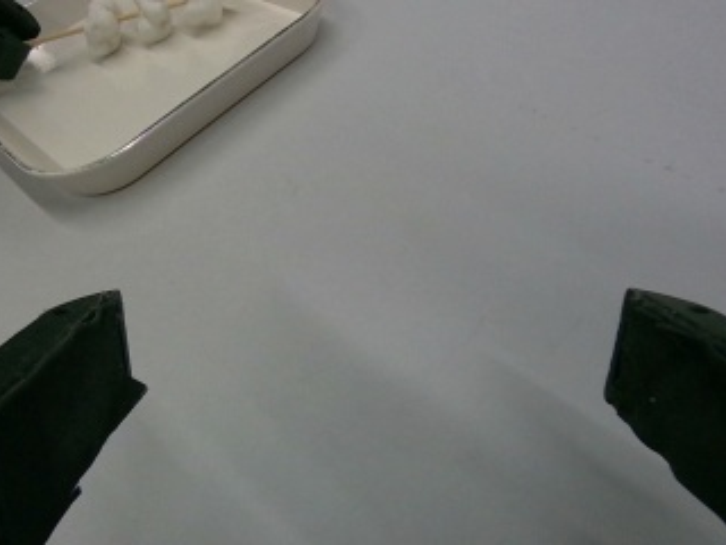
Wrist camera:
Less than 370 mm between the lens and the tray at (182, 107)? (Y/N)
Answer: Y
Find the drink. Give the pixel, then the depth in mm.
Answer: drink not found
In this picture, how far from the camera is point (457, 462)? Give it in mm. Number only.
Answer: 114
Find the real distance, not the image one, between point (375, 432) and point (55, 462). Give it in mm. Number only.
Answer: 73
